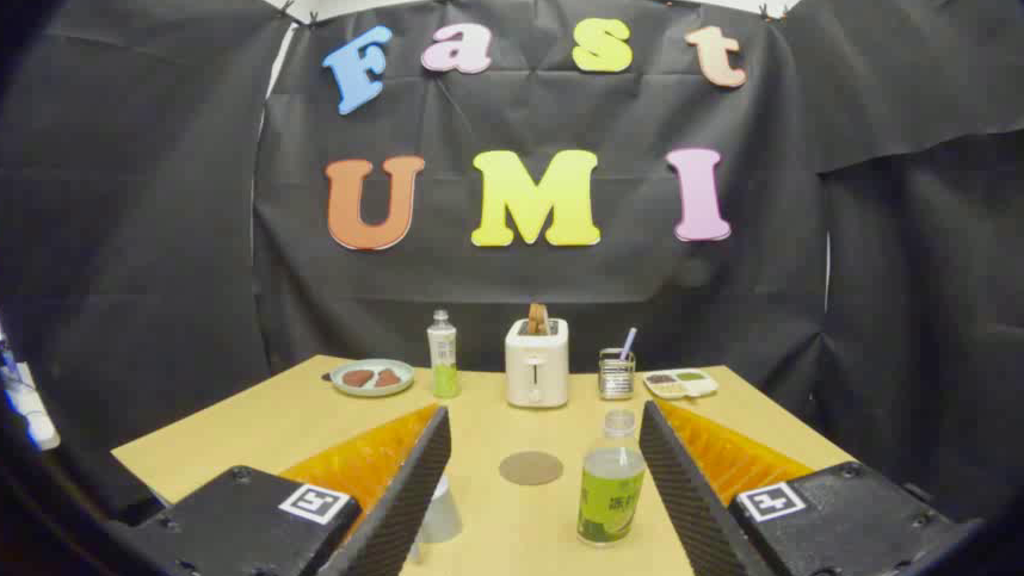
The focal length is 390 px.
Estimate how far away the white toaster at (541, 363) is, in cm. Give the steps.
True size: about 11.5 cm
Edges: (506, 363), (567, 363)
Size in the image = 567 - 506 = 61 px
Depth = focal length * true size / size in the image = 390 * 11.5 / 61 = 73.5 cm
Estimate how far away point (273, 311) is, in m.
0.953
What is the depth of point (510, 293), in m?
0.988
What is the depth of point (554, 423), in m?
0.630
